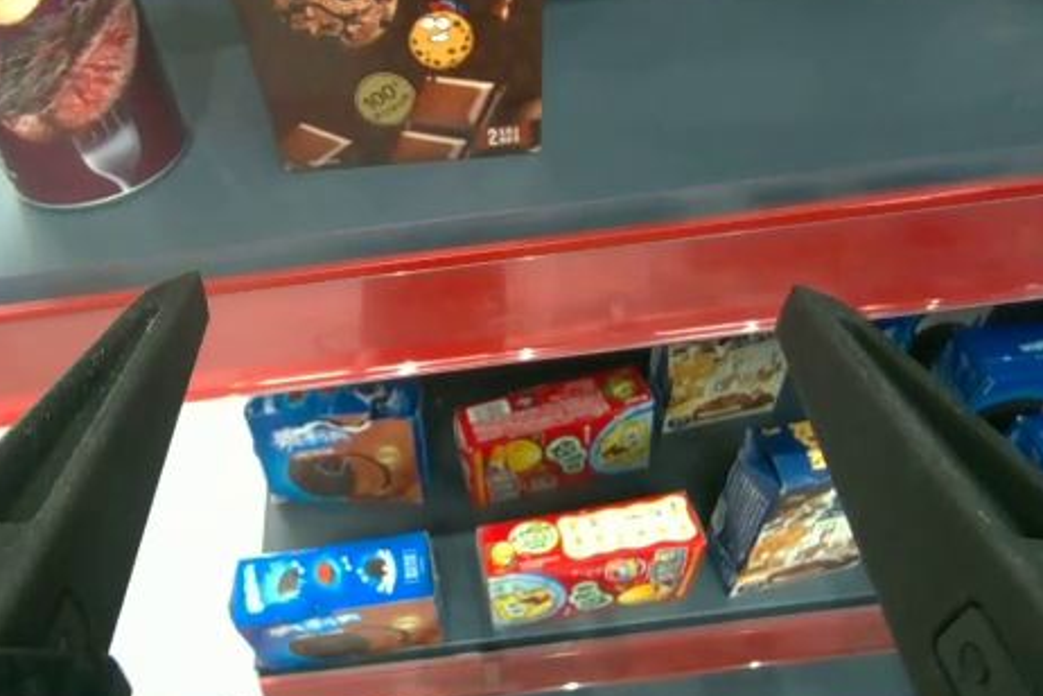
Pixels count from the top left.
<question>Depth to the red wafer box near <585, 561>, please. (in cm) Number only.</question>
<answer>46.1</answer>
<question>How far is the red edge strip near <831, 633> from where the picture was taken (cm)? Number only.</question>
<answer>51.8</answer>
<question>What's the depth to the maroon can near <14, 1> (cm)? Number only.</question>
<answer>20.1</answer>
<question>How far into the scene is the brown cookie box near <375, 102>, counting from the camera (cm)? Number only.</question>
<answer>22.7</answer>
